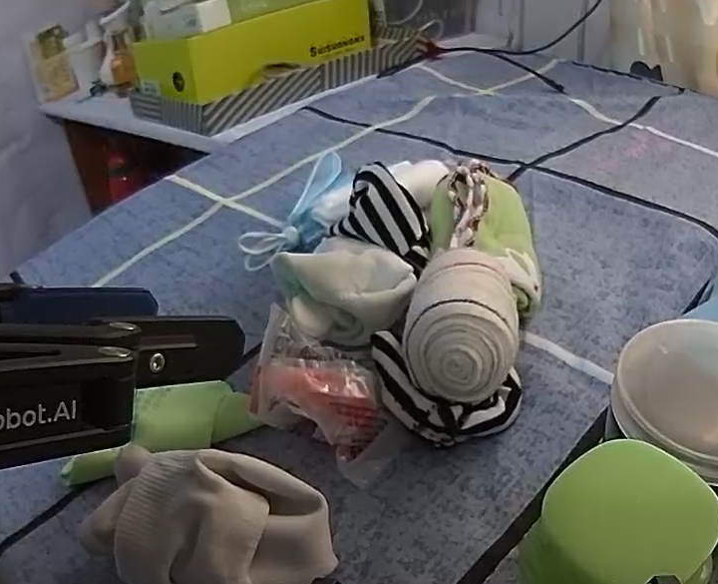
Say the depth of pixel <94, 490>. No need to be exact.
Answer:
10 inches
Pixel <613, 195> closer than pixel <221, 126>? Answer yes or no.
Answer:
Yes
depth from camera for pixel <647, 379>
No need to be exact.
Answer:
7 inches
